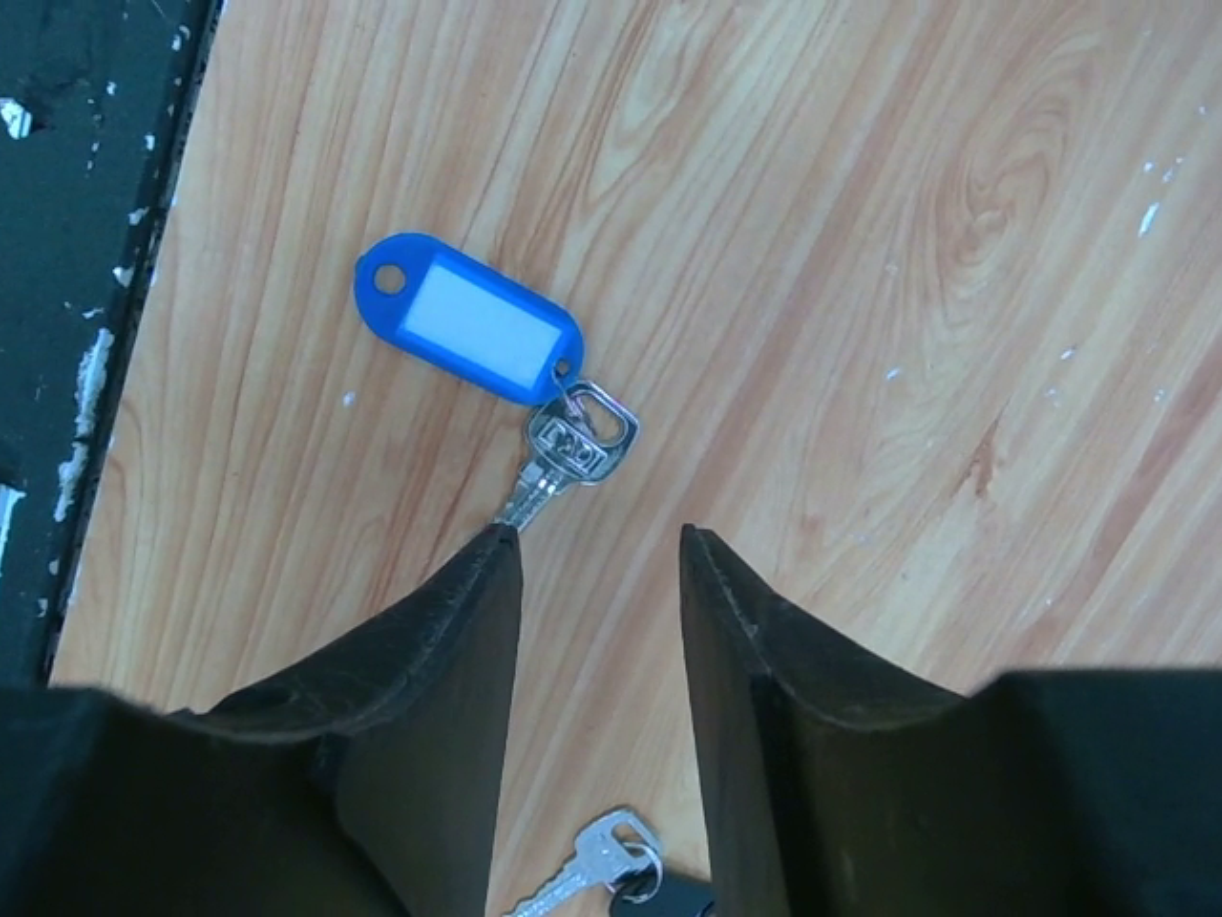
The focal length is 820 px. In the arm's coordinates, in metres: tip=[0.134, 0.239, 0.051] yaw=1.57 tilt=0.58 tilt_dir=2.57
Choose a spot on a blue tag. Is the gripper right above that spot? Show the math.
Blue tag: at (447, 306)
Where the gripper would land: (522, 474)
Gap right in the picture ≈ -0.013 m
Gap up in the picture ≈ 0.039 m
Picture right, in the arm's axes = (cos(yaw), sin(yaw)) = (cos(1.57), sin(1.57)) = (0.001, 1.000)
Picture up, in the arm's axes = (-sin(yaw), cos(yaw)) = (-1.000, 0.001)
Move = gap right × picture right + gap up × picture up = -0.013 × (0.001, 1.000) + 0.039 × (-1.000, 0.001) = (-0.039, -0.013) m
Target = tip + move = (0.134, 0.239) + (-0.039, -0.013) = (0.095, 0.226) m
Length of the move = √((-0.039)² + (-0.013)²) = 0.041 m
Lined up (within 0.02 m)? 0.041 ≥ 0.02, so no
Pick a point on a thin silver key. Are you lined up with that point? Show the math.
Thin silver key: at (610, 858)
Where the gripper would land: (522, 474)
Gap right in the picture ≈ 0.019 m
Gap up in the picture ≈ -0.125 m
Picture right, in the arm's axes = (cos(yaw), sin(yaw)) = (cos(1.57), sin(1.57)) = (0.001, 1.000)
Picture up, in the arm's axes = (-sin(yaw), cos(yaw)) = (-1.000, 0.001)
Move = gap right × picture right + gap up × picture up = 0.019 × (0.001, 1.000) + (-0.125) × (-1.000, 0.001) = (0.125, 0.019) m
Target = tip + move = (0.134, 0.239) + (0.125, 0.019) = (0.259, 0.258) m
Length of the move = √(0.125² + 0.019²) = 0.126 m
Lined up (within 0.02 m)? 0.126 ≥ 0.02, so no
